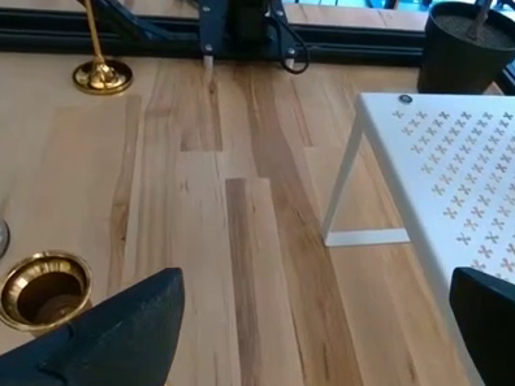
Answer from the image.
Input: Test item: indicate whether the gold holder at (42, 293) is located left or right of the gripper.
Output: Left
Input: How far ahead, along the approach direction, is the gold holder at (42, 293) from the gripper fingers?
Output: 45 mm
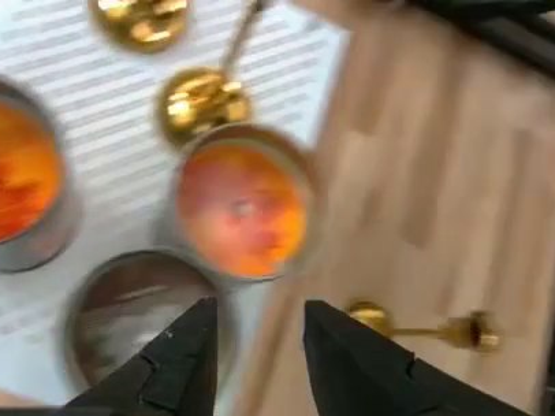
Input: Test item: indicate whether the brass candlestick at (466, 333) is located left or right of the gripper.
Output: Right
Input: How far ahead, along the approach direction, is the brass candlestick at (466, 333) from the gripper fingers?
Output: 187 mm
